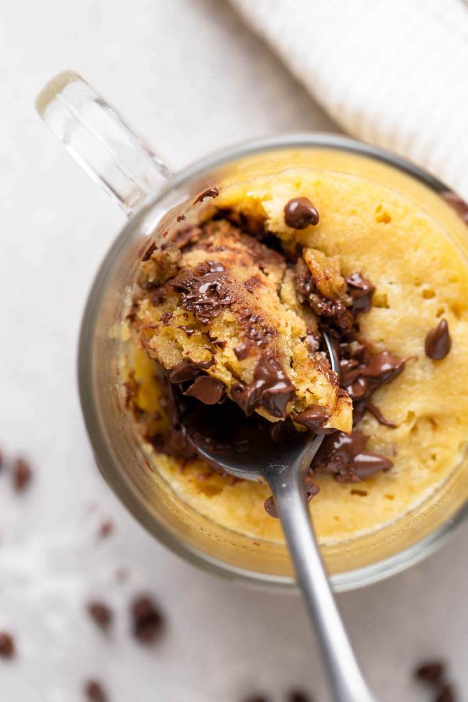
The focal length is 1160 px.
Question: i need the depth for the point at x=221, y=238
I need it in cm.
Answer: 24.8

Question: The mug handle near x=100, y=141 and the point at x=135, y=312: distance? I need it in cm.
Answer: 3.7

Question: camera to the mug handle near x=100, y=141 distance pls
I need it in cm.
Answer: 24.0

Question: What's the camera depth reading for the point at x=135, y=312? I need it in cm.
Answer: 24.9

